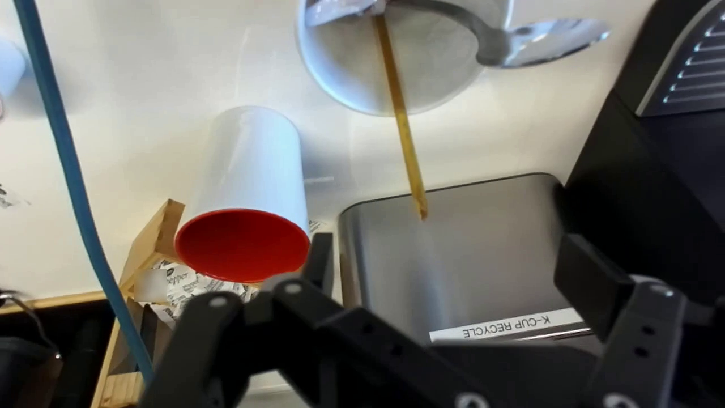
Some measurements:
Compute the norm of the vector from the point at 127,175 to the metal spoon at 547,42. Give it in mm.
359 millimeters

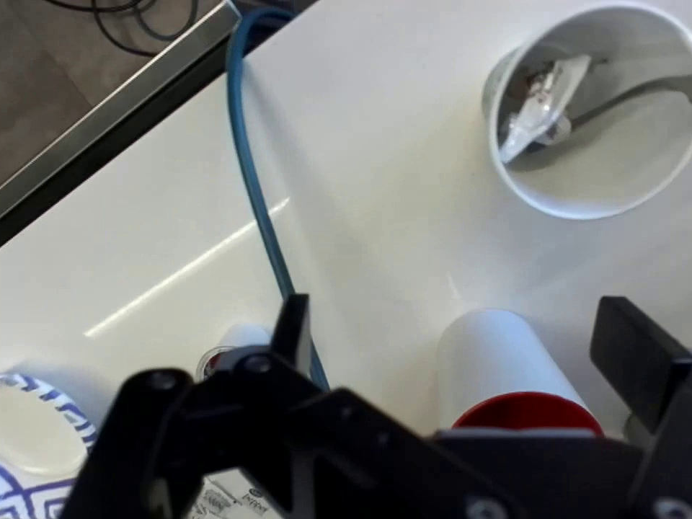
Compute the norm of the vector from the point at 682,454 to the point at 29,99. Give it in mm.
1484 millimeters

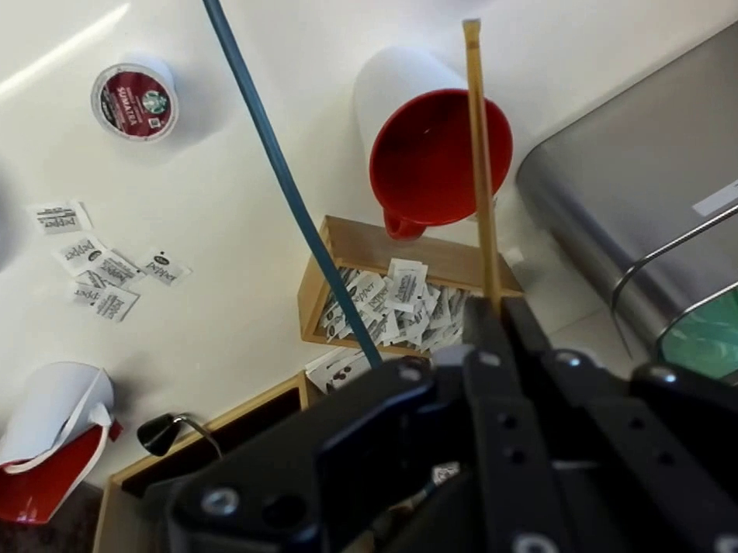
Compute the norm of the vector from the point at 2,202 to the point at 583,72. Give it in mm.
447 millimeters

